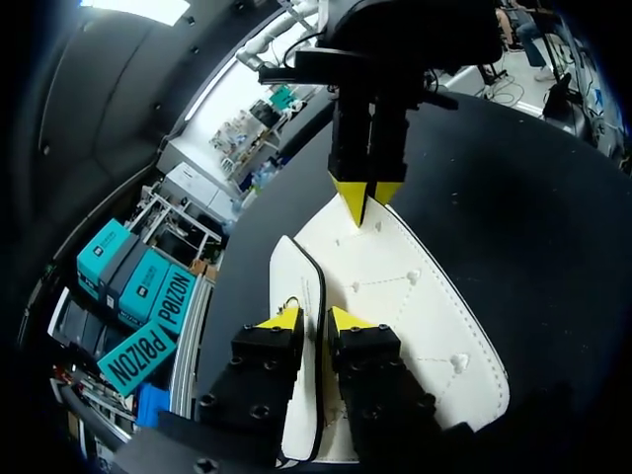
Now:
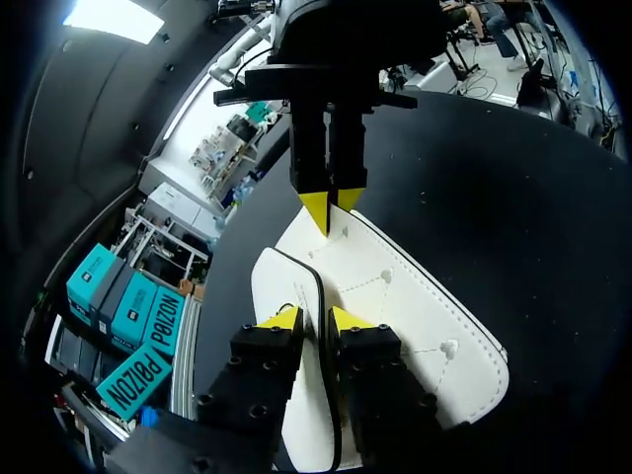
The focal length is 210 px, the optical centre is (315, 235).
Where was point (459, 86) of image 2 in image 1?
[486, 90]
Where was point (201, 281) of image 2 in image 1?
[213, 262]
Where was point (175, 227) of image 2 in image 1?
[191, 207]
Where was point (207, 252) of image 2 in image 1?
[222, 234]
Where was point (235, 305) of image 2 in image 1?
[250, 289]
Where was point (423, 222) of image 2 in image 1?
[453, 223]
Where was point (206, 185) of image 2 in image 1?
[226, 167]
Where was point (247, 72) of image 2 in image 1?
[298, 53]
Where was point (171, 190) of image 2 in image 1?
[189, 170]
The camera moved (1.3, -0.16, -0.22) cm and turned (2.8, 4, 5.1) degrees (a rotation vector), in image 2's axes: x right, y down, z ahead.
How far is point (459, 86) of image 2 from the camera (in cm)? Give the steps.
In image 1: (486, 90)
Lens distortion: too large to triangulate
Depth by eye ≈ 123.0 cm
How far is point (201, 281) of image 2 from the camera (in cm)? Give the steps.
In image 1: (213, 262)
Lens distortion: too large to triangulate
Depth by eye ≈ 334.6 cm
